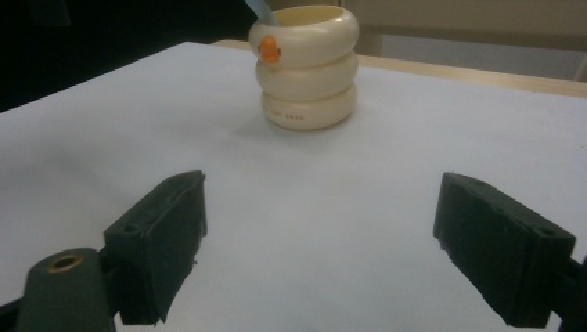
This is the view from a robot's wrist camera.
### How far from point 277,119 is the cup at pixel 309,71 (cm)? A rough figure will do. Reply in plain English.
A straight line from the cup at pixel 309,71 to point 277,119 would be 6 centimetres long.

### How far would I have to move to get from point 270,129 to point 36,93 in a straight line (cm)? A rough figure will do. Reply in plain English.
Between point 270,129 and point 36,93, the distance is 62 centimetres.

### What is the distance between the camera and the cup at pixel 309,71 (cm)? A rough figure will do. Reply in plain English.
Measured from the camera, the cup at pixel 309,71 is 27 centimetres away.

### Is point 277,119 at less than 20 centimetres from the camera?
No

